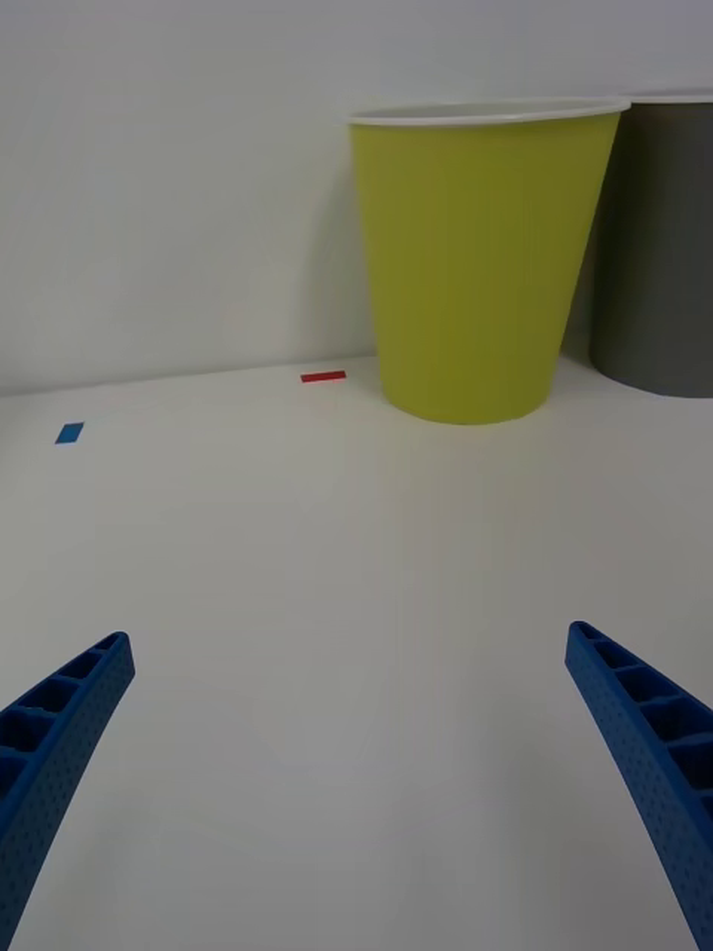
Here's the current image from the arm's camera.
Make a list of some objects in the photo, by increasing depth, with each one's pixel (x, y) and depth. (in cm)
1. yellow-green paper cup: [477, 219]; 39.4 cm
2. dark gray cup: [652, 299]; 49.0 cm

